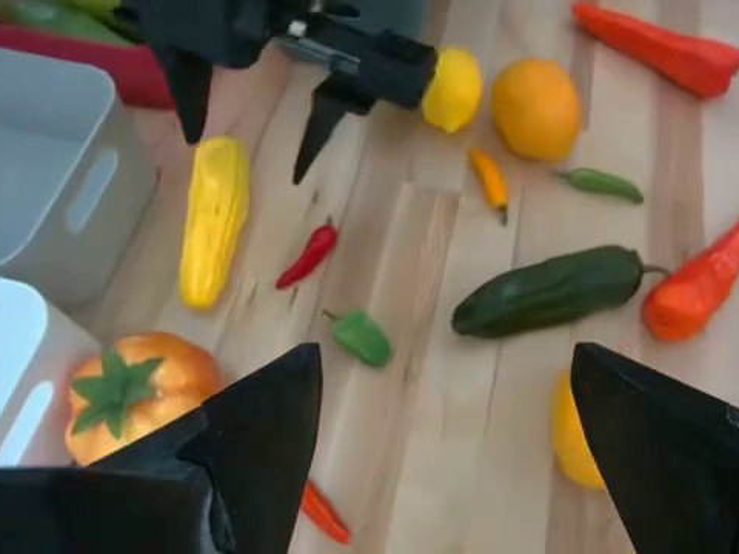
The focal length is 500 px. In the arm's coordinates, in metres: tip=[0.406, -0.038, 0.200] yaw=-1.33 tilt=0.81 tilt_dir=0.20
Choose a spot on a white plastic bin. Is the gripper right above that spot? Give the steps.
White plastic bin: pixel (30, 171)
Going straight down, the gripper lands at: (404, 468)
Error right in the image ≈ -0.275 m
Error up in the image ≈ 0.201 m
Image right, in the arm's axes = (cos(yaw), sin(yaw)) = (cos(-1.33), sin(-1.33)) = (0.238, -0.971)
Image up, in the arm's axes = (-sin(yaw), cos(yaw)) = (0.971, 0.238)
Move = error right · image right + error up · image up = -0.275 · (0.238, -0.971) + 0.201 · (0.971, 0.238) = (0.130, 0.315) m
Goal = tip + move = (0.406, -0.038) + (0.130, 0.315) = (0.536, 0.277) m
Distance to move = √(0.130² + 0.315²) = 0.341 m
Lined up (within 0.02 m)? 0.341 ≥ 0.02, so no
